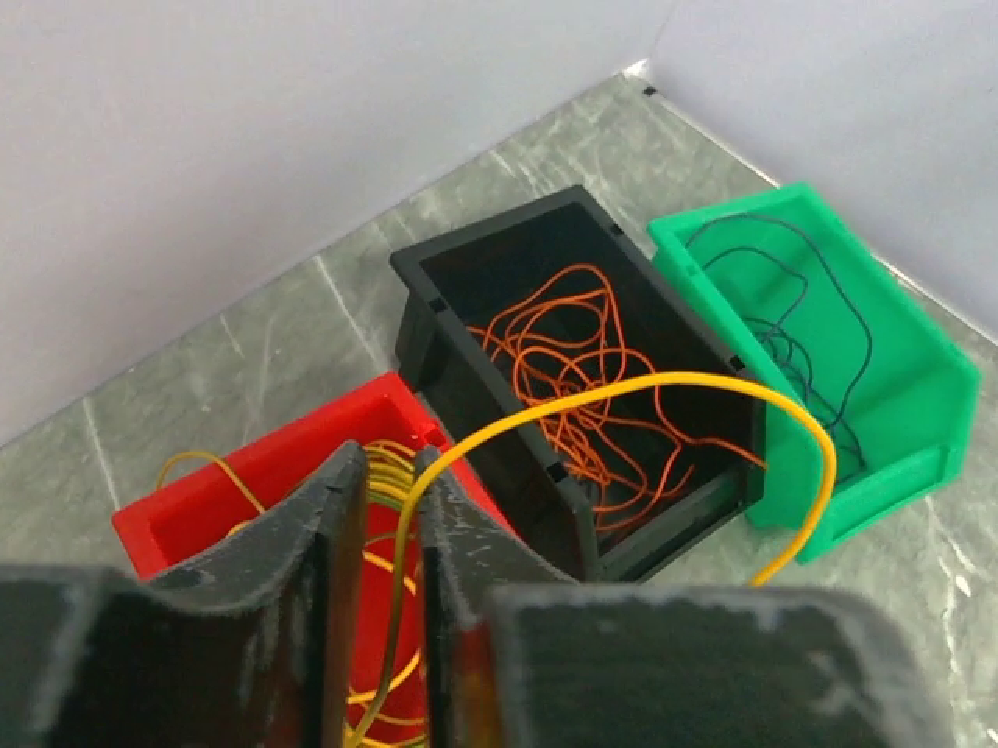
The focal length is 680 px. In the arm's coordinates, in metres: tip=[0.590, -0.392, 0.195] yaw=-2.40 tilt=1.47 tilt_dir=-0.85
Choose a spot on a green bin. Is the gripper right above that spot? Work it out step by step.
Green bin: pixel (736, 261)
Where the gripper would land: (334, 636)
Error right in the image ≈ 0.225 m
Error up in the image ≈ 0.217 m
Image right, in the arm's axes = (cos(yaw), sin(yaw)) = (cos(-2.40), sin(-2.40)) = (-0.737, -0.675)
Image up, in the arm's axes = (-sin(yaw), cos(yaw)) = (0.675, -0.737)
Move = error right * image right + error up * image up = 0.225 * (-0.737, -0.675) + 0.217 * (0.675, -0.737) = (-0.019, -0.312) m
Goal = tip + move = (0.590, -0.392) + (-0.019, -0.312) = (0.571, -0.704) m
Length of the move = sqrt((-0.019)^2 + (-0.312)^2) = 0.313 m
Lined up (within 0.02 m)? 0.313 >= 0.02, so no
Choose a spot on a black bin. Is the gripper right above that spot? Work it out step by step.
Black bin: pixel (474, 268)
Where the gripper would land: (334, 636)
Error right in the image ≈ 0.054 m
Error up in the image ≈ 0.166 m
Image right, in the arm's axes = (cos(yaw), sin(yaw)) = (cos(-2.40), sin(-2.40)) = (-0.737, -0.675)
Image up, in the arm's axes = (-sin(yaw), cos(yaw)) = (0.675, -0.737)
Move = error right * image right + error up * image up = 0.054 * (-0.737, -0.675) + 0.166 * (0.675, -0.737) = (0.072, -0.159) m
Goal = tip + move = (0.590, -0.392) + (0.072, -0.159) = (0.662, -0.551) m
Length of the move = sqrt(0.072^2 + (-0.159)^2) = 0.175 m
Lined up (within 0.02 m)? 0.175 >= 0.02, so no
